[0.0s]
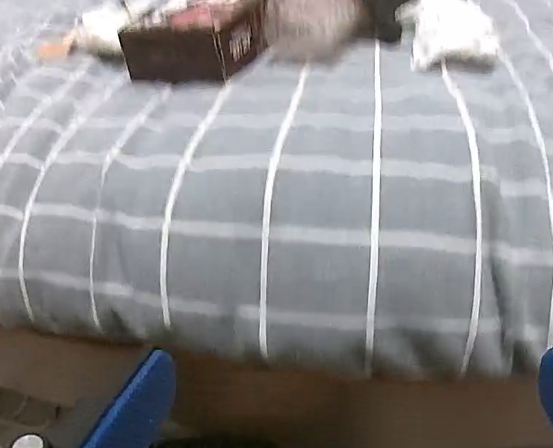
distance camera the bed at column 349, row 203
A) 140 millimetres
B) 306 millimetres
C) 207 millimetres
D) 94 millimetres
C) 207 millimetres

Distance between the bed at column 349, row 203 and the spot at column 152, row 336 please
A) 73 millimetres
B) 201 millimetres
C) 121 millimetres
C) 121 millimetres

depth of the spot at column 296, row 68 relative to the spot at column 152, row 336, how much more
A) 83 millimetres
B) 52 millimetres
A) 83 millimetres

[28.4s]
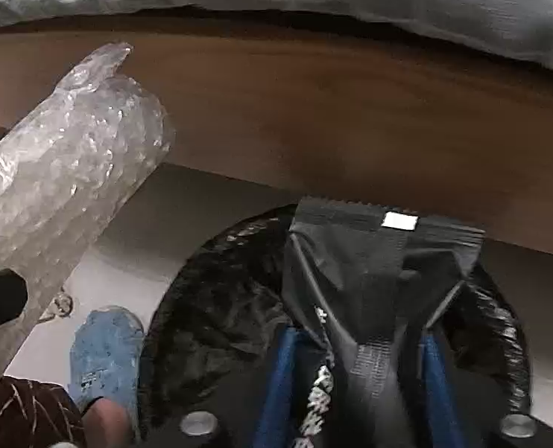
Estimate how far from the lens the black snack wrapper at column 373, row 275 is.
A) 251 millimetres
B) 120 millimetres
B) 120 millimetres

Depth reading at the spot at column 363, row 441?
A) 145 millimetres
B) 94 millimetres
B) 94 millimetres

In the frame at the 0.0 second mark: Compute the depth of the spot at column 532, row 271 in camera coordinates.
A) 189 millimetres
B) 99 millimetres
A) 189 millimetres

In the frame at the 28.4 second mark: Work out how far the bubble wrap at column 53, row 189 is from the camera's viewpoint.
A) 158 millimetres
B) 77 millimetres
A) 158 millimetres

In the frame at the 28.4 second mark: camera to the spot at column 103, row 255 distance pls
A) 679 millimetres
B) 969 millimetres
A) 679 millimetres

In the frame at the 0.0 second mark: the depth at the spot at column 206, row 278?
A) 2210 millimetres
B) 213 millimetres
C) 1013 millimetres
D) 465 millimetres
B) 213 millimetres

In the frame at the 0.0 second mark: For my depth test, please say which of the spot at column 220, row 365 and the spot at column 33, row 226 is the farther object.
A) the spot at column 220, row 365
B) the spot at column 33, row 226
A) the spot at column 220, row 365

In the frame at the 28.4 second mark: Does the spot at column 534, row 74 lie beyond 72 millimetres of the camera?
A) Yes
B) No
A) Yes

